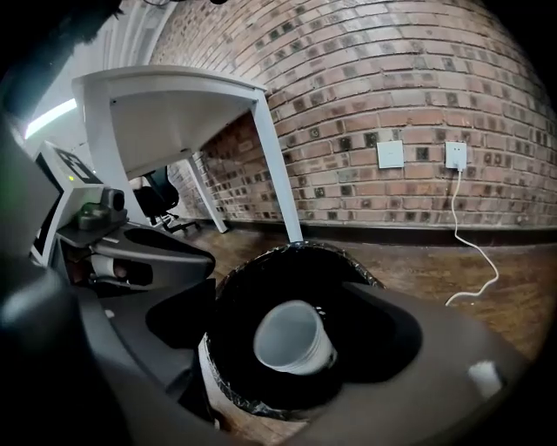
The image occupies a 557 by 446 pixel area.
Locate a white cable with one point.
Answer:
(496, 271)

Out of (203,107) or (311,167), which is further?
(311,167)

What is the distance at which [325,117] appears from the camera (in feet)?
1.204

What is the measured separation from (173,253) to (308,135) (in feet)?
1.706

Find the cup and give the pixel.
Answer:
(294,338)

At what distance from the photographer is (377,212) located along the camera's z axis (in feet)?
1.417

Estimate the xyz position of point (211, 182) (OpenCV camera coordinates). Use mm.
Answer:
(-511, -283, 924)

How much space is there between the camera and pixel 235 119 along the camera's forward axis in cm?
53.5

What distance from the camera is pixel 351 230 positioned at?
522mm

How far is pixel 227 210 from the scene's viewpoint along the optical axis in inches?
38.49

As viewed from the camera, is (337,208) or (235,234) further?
(235,234)

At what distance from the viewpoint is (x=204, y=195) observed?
947 millimetres

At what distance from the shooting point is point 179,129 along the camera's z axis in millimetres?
385

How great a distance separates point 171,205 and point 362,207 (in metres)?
1.633

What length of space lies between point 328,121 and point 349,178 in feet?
0.695

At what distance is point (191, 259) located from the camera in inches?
3.95

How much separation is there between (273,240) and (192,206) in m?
1.187

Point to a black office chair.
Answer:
(161, 196)

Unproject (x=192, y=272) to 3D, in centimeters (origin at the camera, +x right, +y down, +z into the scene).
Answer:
(-7.5, 4.6, 10.0)

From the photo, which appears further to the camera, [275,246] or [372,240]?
[275,246]
